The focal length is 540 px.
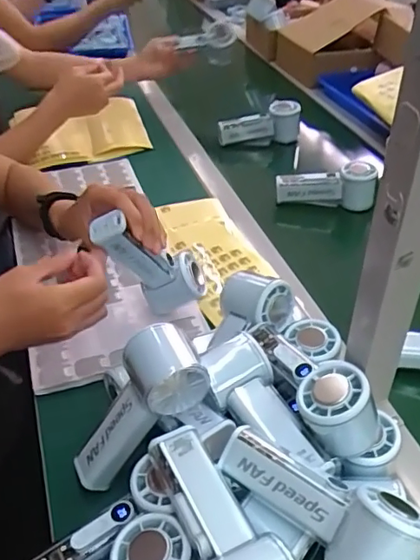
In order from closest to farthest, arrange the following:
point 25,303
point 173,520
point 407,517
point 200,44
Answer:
point 407,517 → point 173,520 → point 25,303 → point 200,44

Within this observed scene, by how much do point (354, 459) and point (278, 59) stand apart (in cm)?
138.2

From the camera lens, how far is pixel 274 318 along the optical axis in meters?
0.578

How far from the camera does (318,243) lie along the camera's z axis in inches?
36.12

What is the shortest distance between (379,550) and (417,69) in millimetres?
307

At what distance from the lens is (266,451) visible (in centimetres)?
39.4

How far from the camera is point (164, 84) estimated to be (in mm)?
1285

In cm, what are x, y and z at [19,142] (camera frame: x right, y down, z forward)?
(-34.0, -24.3, 102.8)

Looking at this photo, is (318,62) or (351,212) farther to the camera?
(318,62)

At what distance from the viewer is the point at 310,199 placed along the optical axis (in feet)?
2.870

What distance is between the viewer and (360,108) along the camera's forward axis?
132.6 centimetres

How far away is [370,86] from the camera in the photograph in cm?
104.8

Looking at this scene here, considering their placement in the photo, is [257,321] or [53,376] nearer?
[257,321]

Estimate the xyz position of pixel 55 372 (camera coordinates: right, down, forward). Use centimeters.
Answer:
(-16.5, 9.9, 58.8)

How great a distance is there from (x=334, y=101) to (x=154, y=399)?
1091 mm

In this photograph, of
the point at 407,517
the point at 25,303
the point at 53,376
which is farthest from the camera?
the point at 53,376

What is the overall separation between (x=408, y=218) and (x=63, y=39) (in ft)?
3.701

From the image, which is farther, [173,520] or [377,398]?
[377,398]

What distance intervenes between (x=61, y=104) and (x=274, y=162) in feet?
1.356

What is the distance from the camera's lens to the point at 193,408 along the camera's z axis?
0.456m

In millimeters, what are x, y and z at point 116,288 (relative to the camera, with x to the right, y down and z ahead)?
(-116, 12, 692)

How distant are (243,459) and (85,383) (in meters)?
0.242

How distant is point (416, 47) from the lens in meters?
0.346
